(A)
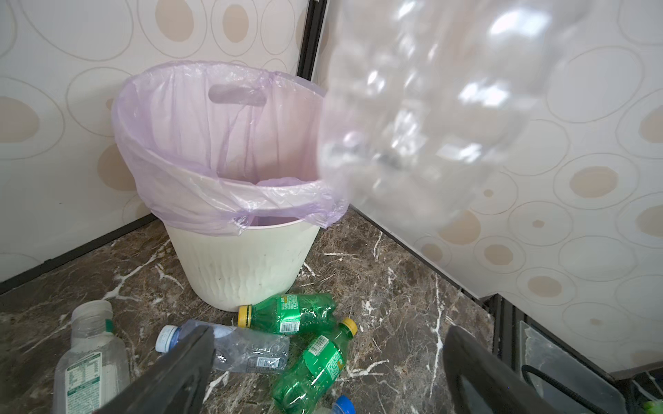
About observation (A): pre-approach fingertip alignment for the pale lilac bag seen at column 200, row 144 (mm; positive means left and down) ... [208, -2]
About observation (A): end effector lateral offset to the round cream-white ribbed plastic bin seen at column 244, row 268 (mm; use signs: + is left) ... 106
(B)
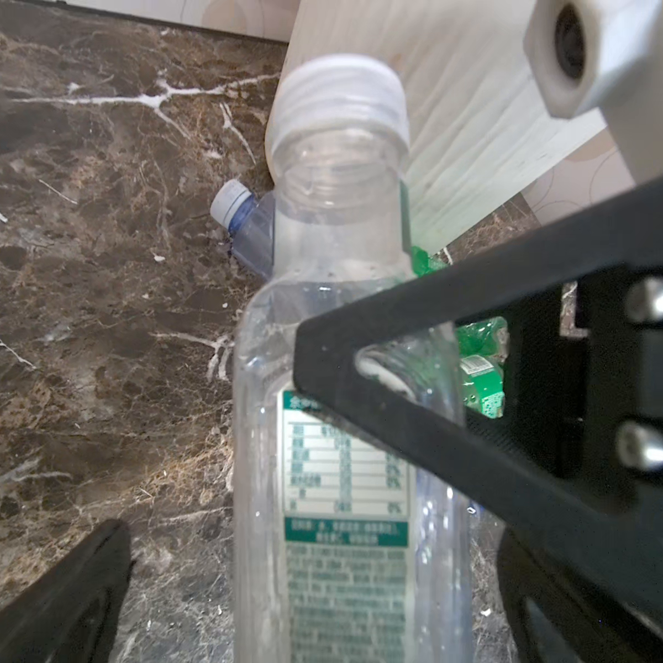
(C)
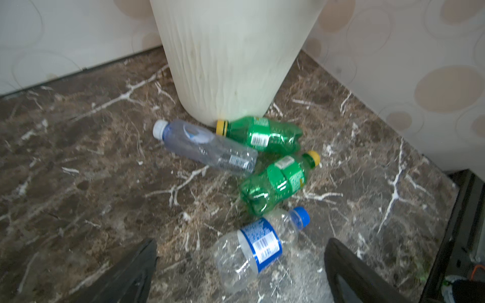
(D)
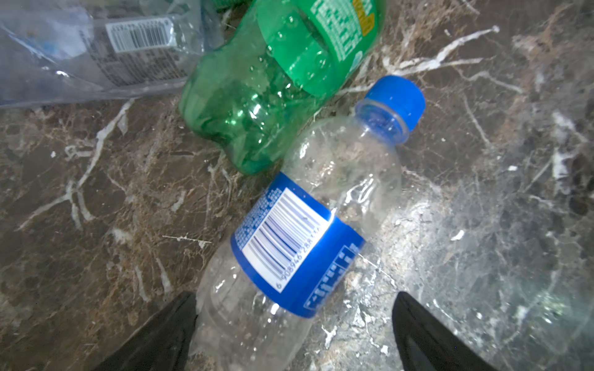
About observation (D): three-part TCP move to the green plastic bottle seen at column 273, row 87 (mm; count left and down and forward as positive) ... [9, -83, 44]
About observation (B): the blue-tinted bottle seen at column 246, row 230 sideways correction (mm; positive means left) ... 43
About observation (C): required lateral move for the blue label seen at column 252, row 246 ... right
